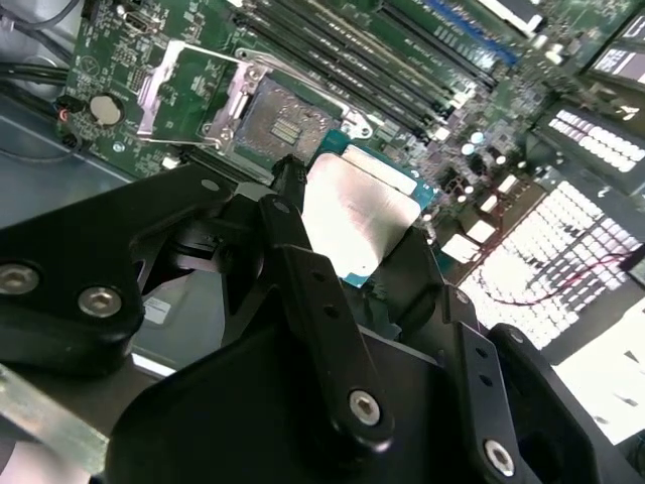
Would you say the cpu seen at (359, 215) lies more than 29 centimetres from where the camera is? True or false?
Answer:
False
Distance of the black socket seen at (277, 124) from the lens (cm)? A rough figure will do. Spell it out.
Answer:
Twenty-eight centimetres
How far does the point at (639, 208) lie from the point of view of this shot (cm)? A rough figure will do. Spell it out.
Answer:
Eighteen centimetres
Depth-wise, the point at (453, 201) or the point at (158, 380): which comes first?
Answer:
The point at (158, 380)
How much is the distance from the point at (453, 201) to the cpu seen at (359, 215) (cm)? A rough figure will do. Spell it out.
Answer:
Seventeen centimetres
In the actual world, the black socket seen at (277, 124) is how far from the point at (527, 432) (cm)? A rough figure will do. Spell it out.
Answer:
Twenty-three centimetres
